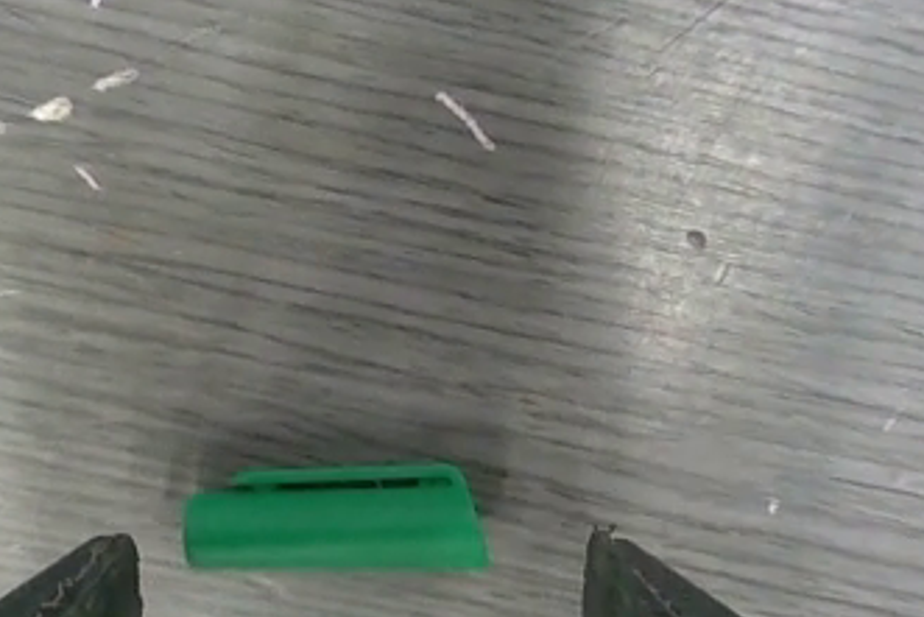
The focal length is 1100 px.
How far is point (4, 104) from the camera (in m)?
0.138
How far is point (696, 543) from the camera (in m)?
0.159
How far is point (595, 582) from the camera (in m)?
0.143
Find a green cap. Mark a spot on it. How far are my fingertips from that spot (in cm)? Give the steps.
Where the fingertips would meet: at (351, 554), depth: about 14.9 cm
Green cap: at (333, 520), depth: about 14.8 cm
Forward = object depth - fingertip depth = 14.8 - 14.9 = -0.1 cm
Right of the fingertips: about -0.2 cm
Down from the fingertips: about -0.5 cm
Distance = sqrt(forward^2 + right^2 + down^2) = sqrt((-0.1)^2 + (-0.2)^2 + (-0.5)^2) = 0.5 cm
